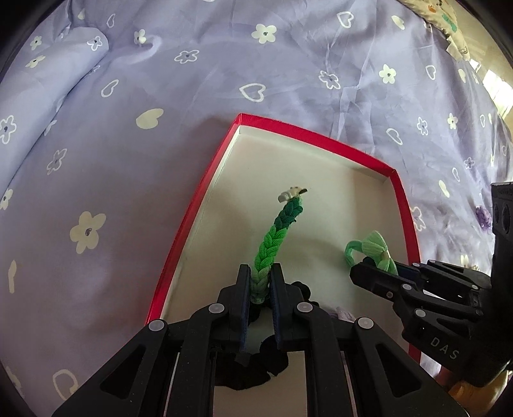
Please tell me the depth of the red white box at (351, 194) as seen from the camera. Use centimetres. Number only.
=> 20.4
